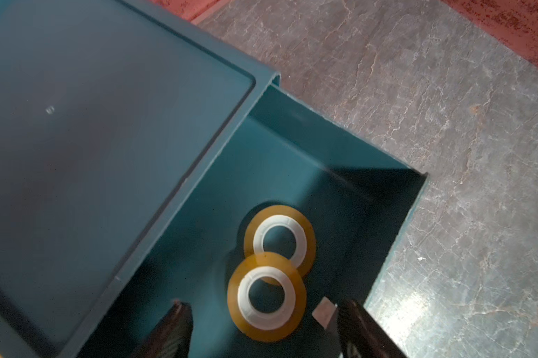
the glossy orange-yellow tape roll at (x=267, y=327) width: 5cm.
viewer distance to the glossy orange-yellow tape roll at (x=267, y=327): 16cm.
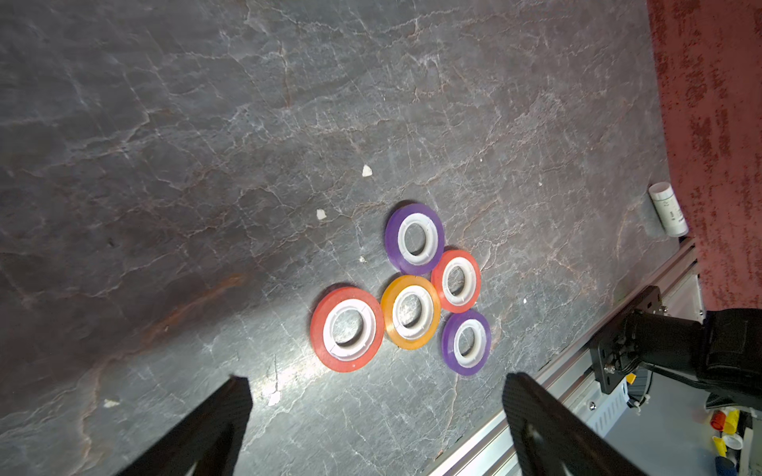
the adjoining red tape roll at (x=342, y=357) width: 5cm.
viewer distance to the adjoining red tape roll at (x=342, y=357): 19cm.
